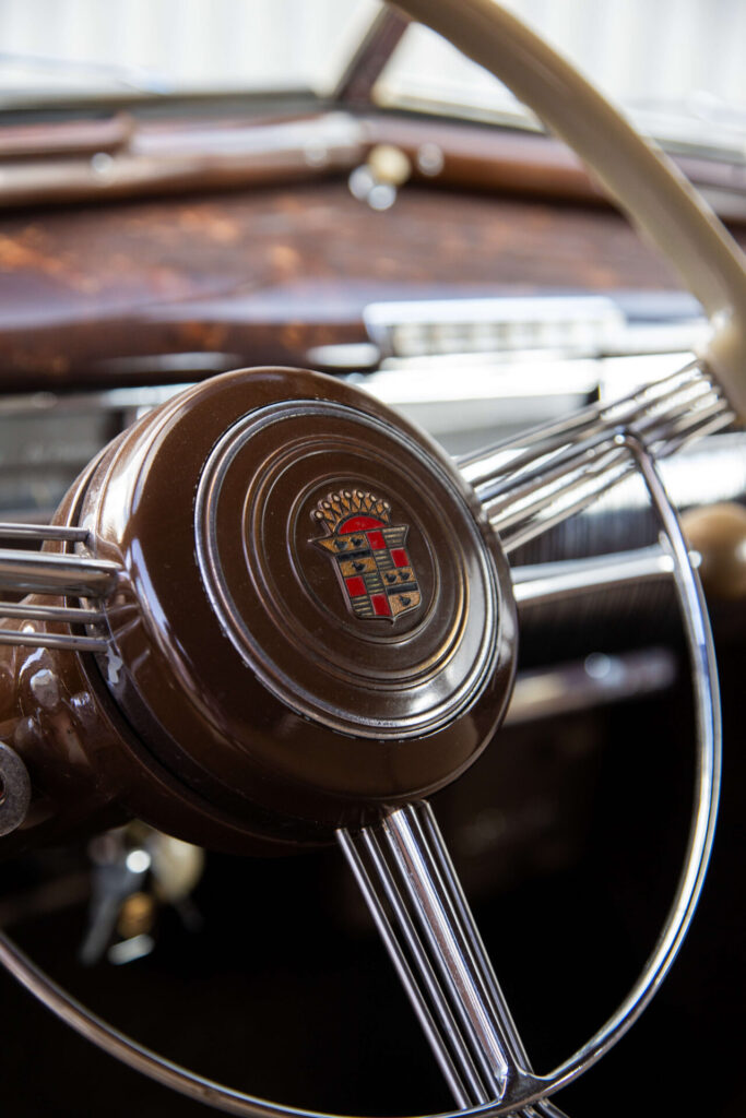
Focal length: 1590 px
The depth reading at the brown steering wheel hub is 17.1 inches.
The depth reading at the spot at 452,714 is 17.5 inches.
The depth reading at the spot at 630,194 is 20.9 inches.
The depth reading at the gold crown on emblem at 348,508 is 17.9 inches.
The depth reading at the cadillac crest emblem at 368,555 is 17.8 inches.
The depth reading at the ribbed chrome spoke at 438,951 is 17.3 inches.
